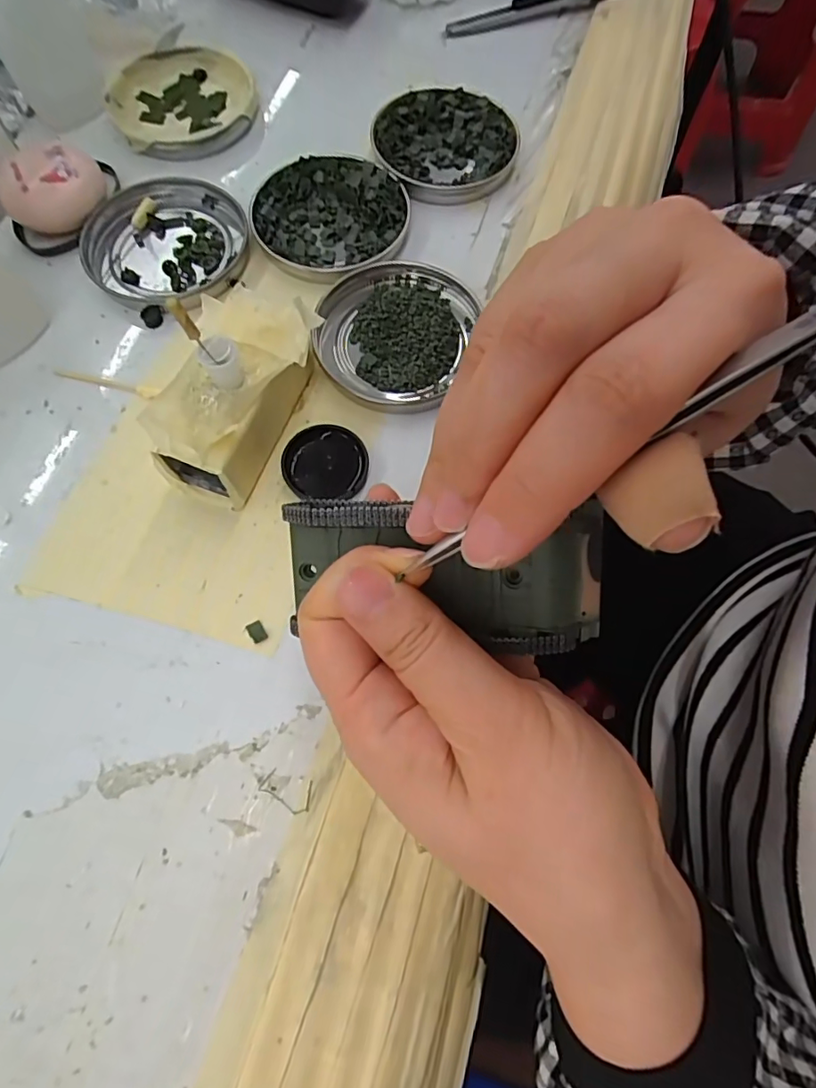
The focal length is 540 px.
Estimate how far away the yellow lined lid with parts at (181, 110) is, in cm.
30.6
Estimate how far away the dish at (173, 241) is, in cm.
27.1
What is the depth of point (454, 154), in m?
0.290
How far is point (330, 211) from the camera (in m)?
0.273
